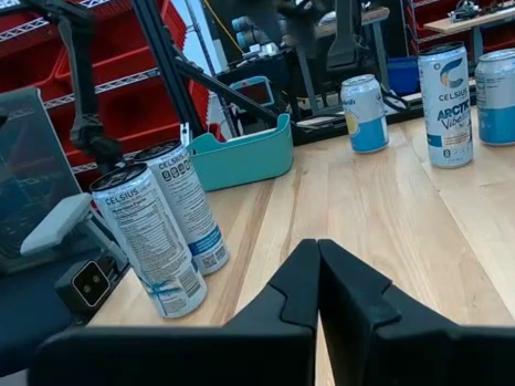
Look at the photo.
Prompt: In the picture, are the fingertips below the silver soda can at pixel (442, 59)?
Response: Yes.

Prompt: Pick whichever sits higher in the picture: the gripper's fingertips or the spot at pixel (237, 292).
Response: The gripper's fingertips are higher in the picture.

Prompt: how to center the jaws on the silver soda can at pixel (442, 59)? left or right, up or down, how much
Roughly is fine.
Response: The move is 0.18 metres to the right and 0.05 metres up.

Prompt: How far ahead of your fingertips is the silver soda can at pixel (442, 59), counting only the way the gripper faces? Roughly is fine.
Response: Looks like 0.36 metres.

